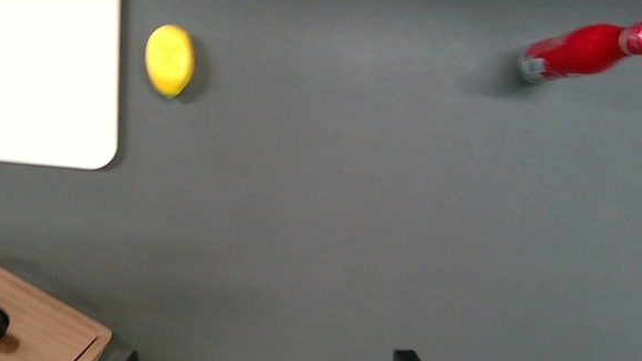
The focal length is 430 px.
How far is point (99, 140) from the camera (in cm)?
58.6
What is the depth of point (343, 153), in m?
0.596
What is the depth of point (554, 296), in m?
0.642
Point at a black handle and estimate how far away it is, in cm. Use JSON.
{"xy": [0, 316], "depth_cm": 50.0}
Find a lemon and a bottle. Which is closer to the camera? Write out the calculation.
Lemon: pixel (169, 49), depth ≈ 53.0 cm
Bottle: pixel (591, 49), depth ≈ 44.3 cm
Depths: 44.3 < 53.0
Answer: bottle
